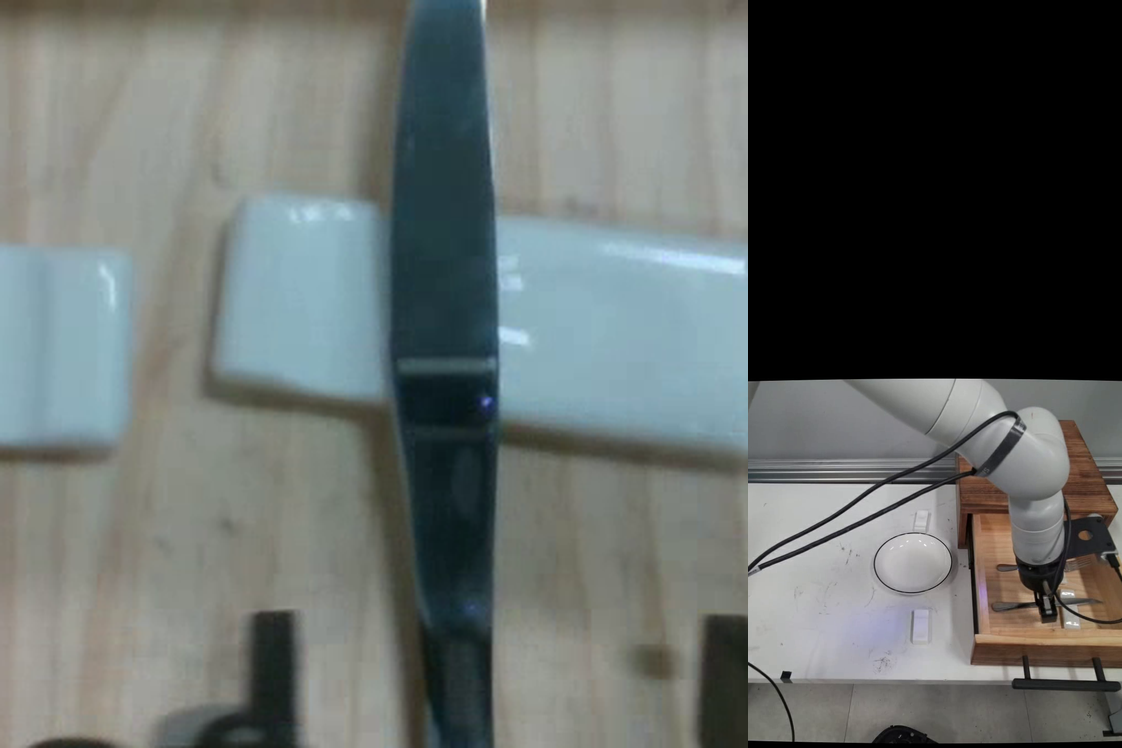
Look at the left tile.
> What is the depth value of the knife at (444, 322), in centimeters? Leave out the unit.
22.5
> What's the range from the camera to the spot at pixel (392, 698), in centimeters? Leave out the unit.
22.9
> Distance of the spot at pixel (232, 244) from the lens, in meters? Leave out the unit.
0.232
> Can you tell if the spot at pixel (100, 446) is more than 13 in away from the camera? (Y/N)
N
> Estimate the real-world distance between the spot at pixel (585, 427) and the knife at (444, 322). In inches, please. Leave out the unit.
1.2
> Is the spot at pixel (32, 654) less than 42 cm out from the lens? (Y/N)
Y
